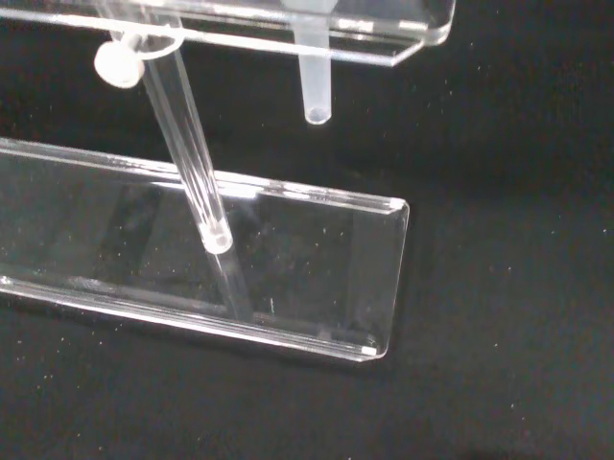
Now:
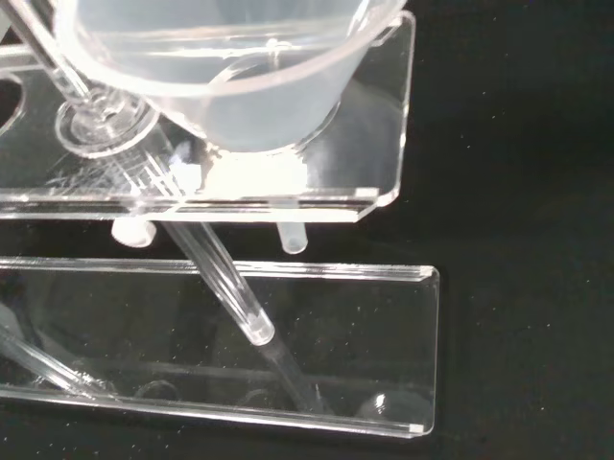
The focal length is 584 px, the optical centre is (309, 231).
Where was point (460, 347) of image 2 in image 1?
[421, 279]
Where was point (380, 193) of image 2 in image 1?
[431, 26]
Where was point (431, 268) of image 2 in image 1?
[402, 202]
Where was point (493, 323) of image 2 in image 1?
[457, 261]
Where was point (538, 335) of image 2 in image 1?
[500, 277]
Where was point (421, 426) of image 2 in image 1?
[374, 350]
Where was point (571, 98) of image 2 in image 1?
[557, 59]
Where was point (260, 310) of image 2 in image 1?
[222, 216]
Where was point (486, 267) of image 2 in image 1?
[457, 207]
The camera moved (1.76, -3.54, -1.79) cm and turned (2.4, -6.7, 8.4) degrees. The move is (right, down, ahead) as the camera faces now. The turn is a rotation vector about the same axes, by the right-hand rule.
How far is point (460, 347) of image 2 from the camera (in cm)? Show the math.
In image 1: (421, 279)
Lens distortion: small
Without the rotation = (421, 279) rotated by (-2.4, 6.7, -8.4) degrees = (502, 283)
Disparity in y = 283 − 347 = -64 px
Pixels from centre = 283 − 231 = 52 px
Depth = (focal length × move down − pixels from centre × move ahead) / disparity = (584 × (-3.54) − 52 × (-1.79)) / (-64) = (-2067.36 − (-93.08)) / (-64) = -1974.28 / (-64) = 30.8 cm
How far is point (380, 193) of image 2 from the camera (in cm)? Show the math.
In image 1: (431, 26)
Lens distortion: small
Without the rotation = (431, 26) rotated by (-2.4, 6.7, -8.4) degrees = (471, 27)
Disparity in y = 27 − 193 = -166 px
Pixels from centre = 27 − 231 = -204 px
Depth = (focal length × move down − pixels from centre × move ahead) / disparity = (584 × (-3.54) − (-204) × (-1.79)) / (-166) = (-2067.36 − 365.16) / (-166) = -2432.52 / (-166) = 14.7 cm
